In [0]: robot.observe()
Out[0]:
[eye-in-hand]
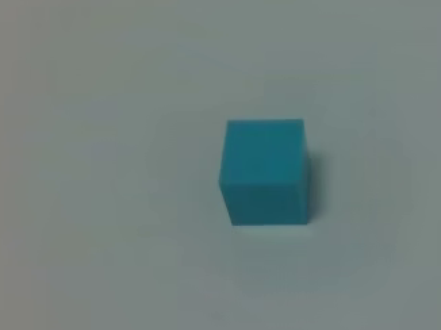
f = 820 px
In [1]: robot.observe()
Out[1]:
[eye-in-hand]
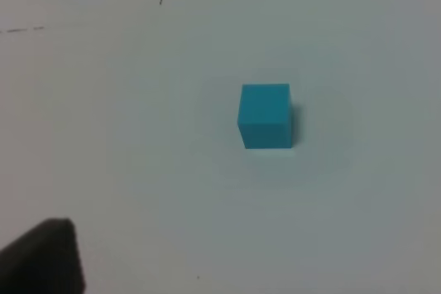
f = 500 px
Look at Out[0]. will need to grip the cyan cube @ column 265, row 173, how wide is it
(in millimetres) Close to 44 mm.
